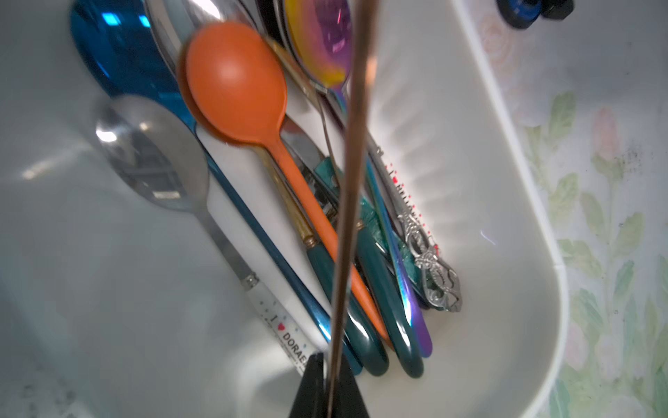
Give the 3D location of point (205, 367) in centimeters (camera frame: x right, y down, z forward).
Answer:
(-6.1, 6.9, 11.8)

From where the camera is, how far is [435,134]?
0.12m

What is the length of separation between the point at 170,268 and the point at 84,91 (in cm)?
8.4

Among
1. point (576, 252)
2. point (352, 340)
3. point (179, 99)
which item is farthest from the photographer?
point (576, 252)

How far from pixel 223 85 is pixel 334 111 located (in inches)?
2.15

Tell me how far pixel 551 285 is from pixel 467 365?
0.06m

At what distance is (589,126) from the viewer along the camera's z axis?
213 millimetres

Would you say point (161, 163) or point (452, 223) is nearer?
point (161, 163)

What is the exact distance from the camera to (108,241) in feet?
0.35

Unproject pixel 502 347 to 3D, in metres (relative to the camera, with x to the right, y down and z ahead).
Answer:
(0.088, 0.059, 0.118)

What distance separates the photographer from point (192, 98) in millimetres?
96

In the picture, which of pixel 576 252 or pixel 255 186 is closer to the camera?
pixel 255 186

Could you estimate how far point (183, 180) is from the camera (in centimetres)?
11.6

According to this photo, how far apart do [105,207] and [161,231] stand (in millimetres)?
25

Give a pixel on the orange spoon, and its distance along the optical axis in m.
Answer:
(234, 83), 0.100 m

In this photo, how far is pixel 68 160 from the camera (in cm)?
10.4

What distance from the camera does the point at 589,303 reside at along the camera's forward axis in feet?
0.69

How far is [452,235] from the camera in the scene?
141 millimetres
